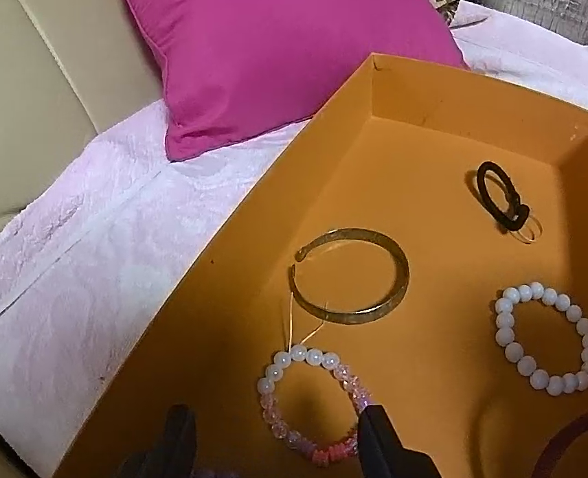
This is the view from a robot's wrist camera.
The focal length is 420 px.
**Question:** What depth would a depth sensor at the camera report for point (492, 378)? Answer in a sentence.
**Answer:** In this image, the depth of point (492, 378) is roughly 170 mm.

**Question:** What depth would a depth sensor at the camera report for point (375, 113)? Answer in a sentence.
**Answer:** In this image, the depth of point (375, 113) is roughly 347 mm.

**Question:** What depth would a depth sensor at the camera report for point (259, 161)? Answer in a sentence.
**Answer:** In this image, the depth of point (259, 161) is roughly 317 mm.

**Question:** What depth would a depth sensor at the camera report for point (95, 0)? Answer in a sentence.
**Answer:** In this image, the depth of point (95, 0) is roughly 320 mm.

